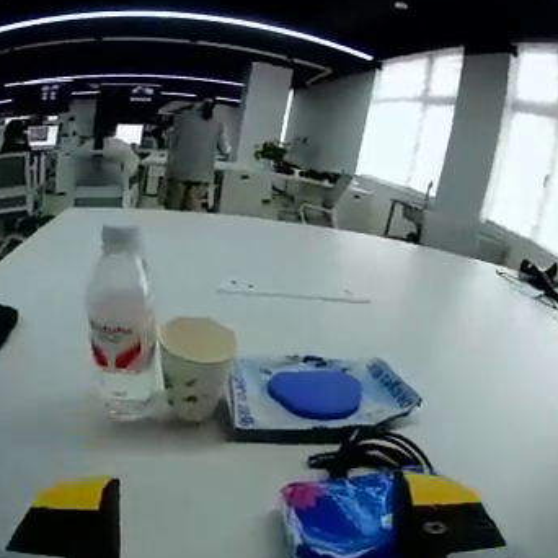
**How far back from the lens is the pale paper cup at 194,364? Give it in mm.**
263 millimetres.

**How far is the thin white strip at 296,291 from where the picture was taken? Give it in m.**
0.613 metres.

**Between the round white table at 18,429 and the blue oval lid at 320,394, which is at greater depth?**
The blue oval lid.

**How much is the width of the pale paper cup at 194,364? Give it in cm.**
5.4 centimetres.

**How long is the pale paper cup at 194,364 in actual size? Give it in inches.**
3.7 inches.

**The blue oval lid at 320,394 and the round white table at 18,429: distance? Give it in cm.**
30.4 centimetres.

